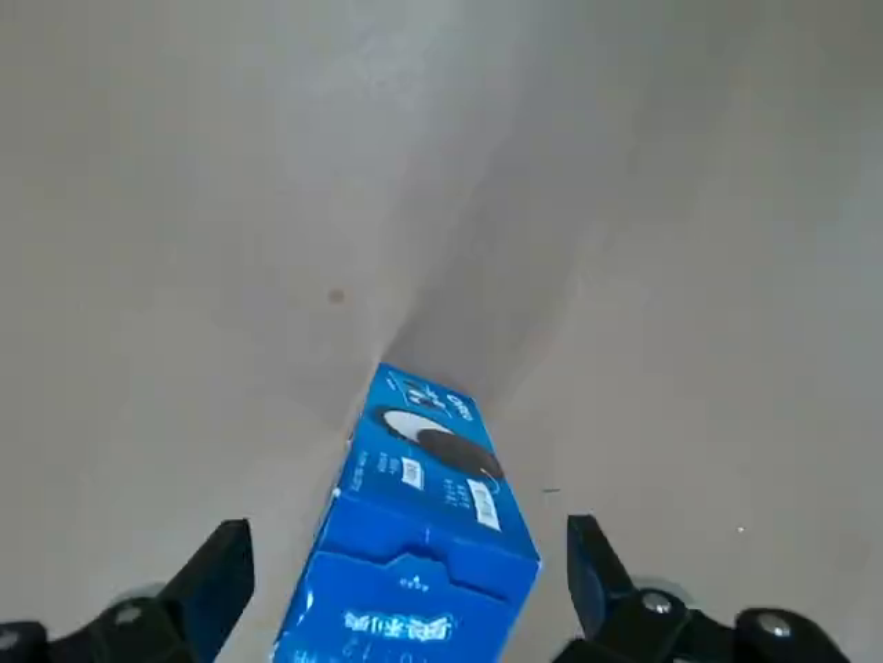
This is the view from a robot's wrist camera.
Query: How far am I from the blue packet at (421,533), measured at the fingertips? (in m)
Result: The blue packet at (421,533) is 0.015 m away.
